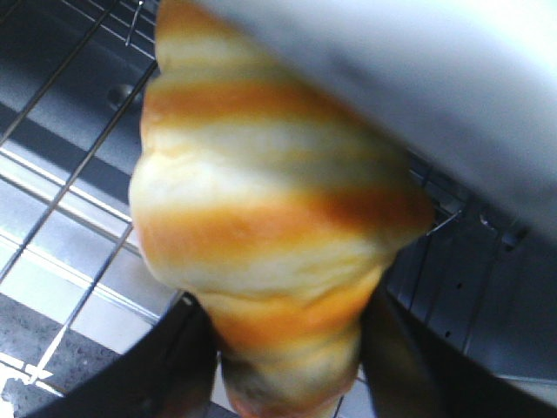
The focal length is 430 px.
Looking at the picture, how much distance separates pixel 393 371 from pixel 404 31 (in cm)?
6.4

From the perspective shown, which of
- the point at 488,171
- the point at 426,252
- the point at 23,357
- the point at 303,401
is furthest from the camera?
the point at 426,252

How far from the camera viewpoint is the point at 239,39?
0.087 meters

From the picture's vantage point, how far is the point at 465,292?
201 millimetres

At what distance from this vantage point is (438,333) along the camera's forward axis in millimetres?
205

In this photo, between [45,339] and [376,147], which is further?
[45,339]

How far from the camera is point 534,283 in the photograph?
0.169 m

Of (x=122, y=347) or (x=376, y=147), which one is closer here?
(x=376, y=147)

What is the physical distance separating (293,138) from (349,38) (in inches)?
0.87

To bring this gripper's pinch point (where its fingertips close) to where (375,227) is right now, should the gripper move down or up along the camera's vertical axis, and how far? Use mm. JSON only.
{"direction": "up", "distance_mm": 26}

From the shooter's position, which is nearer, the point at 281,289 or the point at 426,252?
the point at 281,289

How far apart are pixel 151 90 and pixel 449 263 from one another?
0.179 meters

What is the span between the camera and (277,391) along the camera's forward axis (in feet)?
0.334

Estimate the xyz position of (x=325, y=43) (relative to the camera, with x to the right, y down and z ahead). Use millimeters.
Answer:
(9, -26, 74)

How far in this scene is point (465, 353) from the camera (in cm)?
18.4

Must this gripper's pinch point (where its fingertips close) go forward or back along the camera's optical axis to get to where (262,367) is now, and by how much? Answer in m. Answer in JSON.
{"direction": "back", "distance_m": 0.018}

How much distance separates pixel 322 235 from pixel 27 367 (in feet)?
0.540

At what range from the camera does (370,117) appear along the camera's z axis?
3.30 inches

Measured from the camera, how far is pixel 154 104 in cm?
9.3

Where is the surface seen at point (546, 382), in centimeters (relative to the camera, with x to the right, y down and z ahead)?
(9.0, 6.1, 14.4)

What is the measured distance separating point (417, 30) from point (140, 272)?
0.543 feet

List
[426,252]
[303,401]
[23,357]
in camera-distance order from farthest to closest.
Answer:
[426,252]
[23,357]
[303,401]

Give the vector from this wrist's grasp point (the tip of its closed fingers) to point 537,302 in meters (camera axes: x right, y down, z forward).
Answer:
(0.096, 0.007, 0.047)

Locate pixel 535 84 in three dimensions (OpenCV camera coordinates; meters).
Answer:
(0.039, -0.017, 0.065)

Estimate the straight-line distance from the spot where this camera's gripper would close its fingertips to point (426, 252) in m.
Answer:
0.145

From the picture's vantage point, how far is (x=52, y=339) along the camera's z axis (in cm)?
19.1

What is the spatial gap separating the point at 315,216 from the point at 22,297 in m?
0.163
